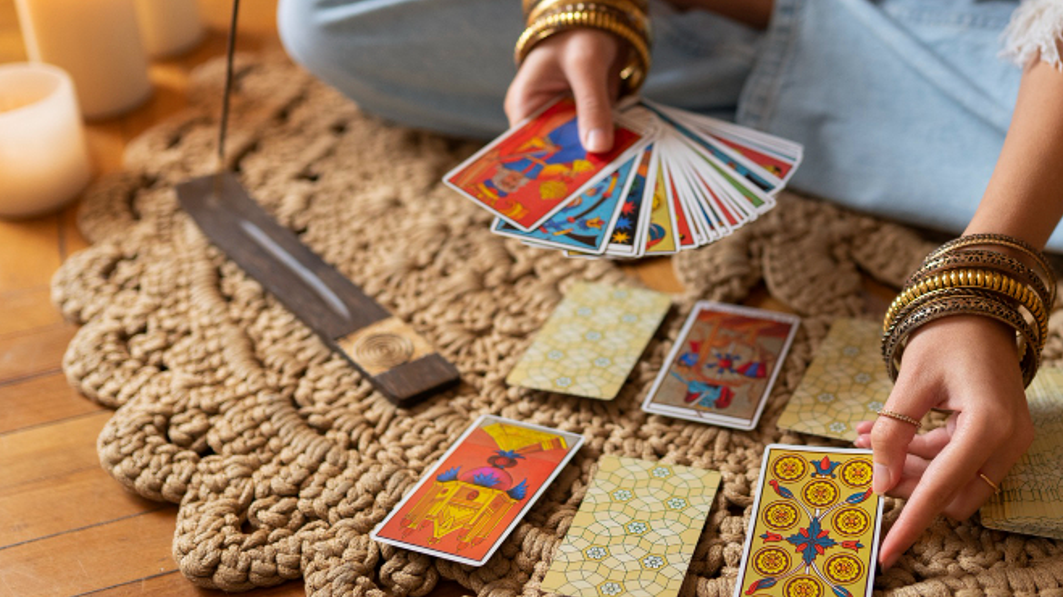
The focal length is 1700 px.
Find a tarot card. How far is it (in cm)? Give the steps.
Position in the image: (478, 489)
Edge pixels: (399, 547), (575, 433)
Apparent size = √((575 - 399)² + (547 - 433)²) = 210 px
Real size ≈ 11.1 cm
Distance = focal length × real size / apparent size = 1700 × 11.1 / 210 = 89.9 cm
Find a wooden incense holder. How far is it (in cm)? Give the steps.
Position in the image: (315, 291)
Edge pixels: (179, 184), (434, 388)
Apparent size = √((434 - 179)² + (388 - 184)²) = 327 px
Real size ≈ 20.1 cm
Distance = focal length × real size / apparent size = 1700 × 20.1 / 327 = 104.5 cm
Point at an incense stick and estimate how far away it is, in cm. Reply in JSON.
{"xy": [229, 57], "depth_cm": 106.4}
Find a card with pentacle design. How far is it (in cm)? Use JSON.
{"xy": [810, 547], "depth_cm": 86.1}
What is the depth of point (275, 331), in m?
1.02
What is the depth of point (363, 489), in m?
0.91
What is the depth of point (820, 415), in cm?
94.9
